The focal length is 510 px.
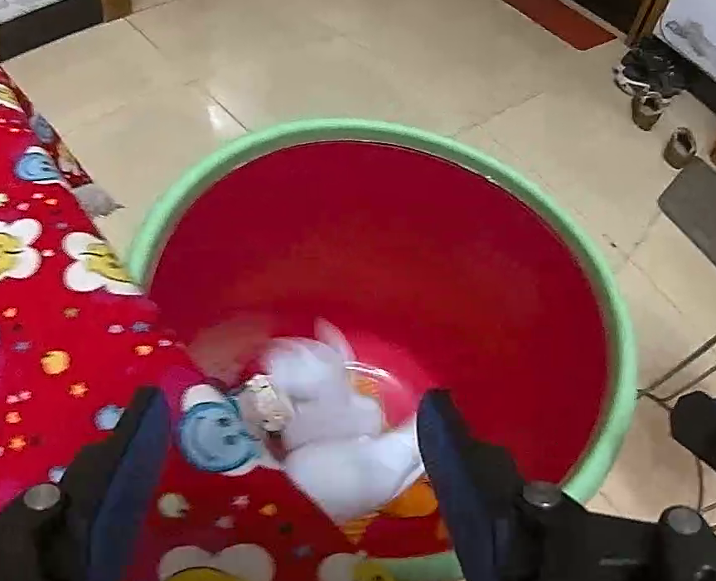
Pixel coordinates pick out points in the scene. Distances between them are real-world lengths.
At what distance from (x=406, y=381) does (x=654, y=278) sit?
2.858 ft

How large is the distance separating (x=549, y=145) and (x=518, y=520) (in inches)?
52.31

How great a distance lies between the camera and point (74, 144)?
96.2cm

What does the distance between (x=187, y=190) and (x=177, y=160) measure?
0.82 m

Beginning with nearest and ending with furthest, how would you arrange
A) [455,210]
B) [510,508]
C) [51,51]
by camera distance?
[510,508] → [455,210] → [51,51]

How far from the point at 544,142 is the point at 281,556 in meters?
1.30

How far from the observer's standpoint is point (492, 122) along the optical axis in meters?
1.24

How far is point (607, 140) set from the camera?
4.342 feet

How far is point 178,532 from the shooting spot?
0.14 metres

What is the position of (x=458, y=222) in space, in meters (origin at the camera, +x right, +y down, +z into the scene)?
(0.064, -0.043, 0.316)

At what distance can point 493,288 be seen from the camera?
0.33 metres

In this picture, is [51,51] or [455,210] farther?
[51,51]

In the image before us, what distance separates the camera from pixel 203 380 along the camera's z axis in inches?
6.69

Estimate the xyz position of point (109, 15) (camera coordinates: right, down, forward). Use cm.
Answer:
(-73.6, -83.8, 124.7)

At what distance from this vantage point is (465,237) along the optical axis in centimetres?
32.1

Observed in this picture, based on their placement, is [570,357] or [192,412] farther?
[570,357]

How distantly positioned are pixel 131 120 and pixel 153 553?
1109 millimetres

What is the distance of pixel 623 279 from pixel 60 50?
1.57 m

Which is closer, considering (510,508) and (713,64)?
(510,508)

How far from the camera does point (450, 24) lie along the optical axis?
155.6 cm

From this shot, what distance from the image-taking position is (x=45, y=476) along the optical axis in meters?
0.13

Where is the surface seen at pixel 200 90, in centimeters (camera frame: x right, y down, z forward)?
(-37.6, -48.6, 112.5)

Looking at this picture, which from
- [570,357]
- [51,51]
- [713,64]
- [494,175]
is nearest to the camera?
[570,357]
